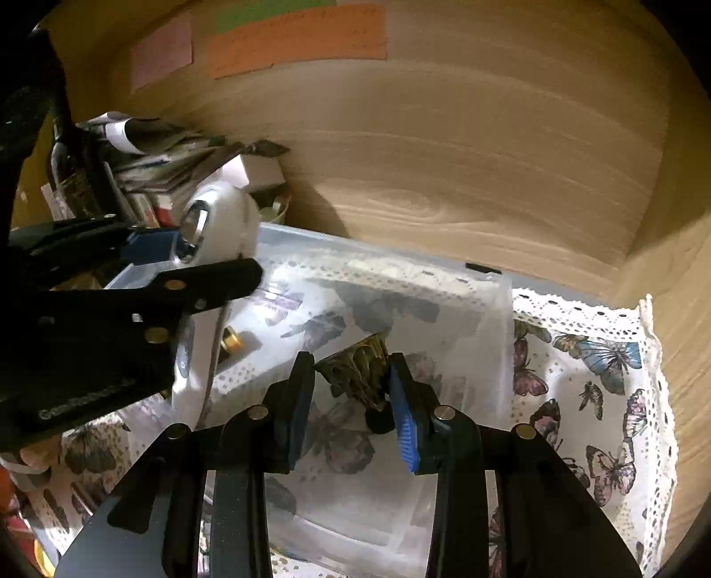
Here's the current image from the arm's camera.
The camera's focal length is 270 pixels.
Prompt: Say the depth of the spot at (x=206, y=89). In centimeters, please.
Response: roughly 23.4 centimeters

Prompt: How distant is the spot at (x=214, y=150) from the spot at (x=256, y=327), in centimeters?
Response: roughly 20.8 centimeters

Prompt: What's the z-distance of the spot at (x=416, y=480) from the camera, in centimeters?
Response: roughly 13.0 centimeters

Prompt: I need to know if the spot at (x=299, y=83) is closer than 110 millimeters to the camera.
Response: no

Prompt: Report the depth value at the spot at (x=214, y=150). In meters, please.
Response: roughly 0.254 meters

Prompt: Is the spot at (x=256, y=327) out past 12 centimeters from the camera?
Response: yes

